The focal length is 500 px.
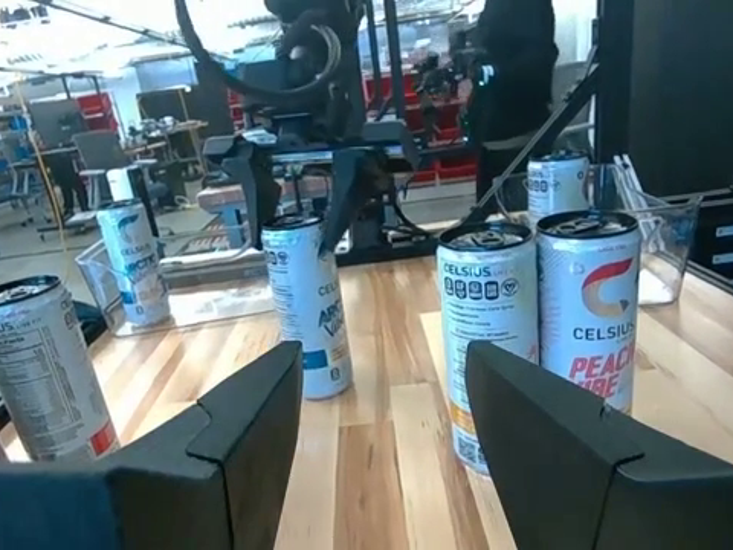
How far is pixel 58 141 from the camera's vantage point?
3.893 metres

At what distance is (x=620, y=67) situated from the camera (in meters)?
0.649

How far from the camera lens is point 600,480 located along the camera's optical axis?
61mm

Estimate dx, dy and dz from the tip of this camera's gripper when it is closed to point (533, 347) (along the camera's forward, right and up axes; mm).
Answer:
(181, 91, -22)

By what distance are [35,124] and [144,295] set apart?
4186 millimetres

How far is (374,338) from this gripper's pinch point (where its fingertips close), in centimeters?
42.7

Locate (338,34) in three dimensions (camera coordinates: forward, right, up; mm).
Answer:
(384, -22, 187)

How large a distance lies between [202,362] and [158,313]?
5.59 inches

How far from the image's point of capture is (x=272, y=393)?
3.07 inches

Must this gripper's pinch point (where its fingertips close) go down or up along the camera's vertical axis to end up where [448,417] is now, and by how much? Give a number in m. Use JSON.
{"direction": "down", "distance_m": 0.092}

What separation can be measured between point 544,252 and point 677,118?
0.676 m

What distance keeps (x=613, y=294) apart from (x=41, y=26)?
4.723 m

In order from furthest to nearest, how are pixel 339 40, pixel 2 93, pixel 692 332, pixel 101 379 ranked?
pixel 2 93 > pixel 101 379 > pixel 692 332 > pixel 339 40

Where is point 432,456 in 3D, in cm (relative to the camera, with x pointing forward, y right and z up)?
(34.9, 4.7, -12.8)

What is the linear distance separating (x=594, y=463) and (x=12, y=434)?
52.8 cm

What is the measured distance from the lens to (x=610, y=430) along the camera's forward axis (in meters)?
0.067

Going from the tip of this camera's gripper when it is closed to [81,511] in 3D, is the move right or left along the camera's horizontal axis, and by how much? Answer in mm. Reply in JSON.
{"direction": "left", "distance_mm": 26}

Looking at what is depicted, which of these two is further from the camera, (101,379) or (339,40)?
(101,379)

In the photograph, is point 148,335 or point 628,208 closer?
point 148,335

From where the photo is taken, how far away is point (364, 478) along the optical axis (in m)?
0.336

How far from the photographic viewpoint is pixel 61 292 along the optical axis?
319mm

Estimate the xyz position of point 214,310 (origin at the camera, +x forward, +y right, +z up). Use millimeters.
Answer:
(661, -206, -49)

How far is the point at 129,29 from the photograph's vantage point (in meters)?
3.810

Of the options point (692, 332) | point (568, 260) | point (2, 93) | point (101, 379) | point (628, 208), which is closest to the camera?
point (568, 260)

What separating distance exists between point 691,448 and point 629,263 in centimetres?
22.8

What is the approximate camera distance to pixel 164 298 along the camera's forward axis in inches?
25.02
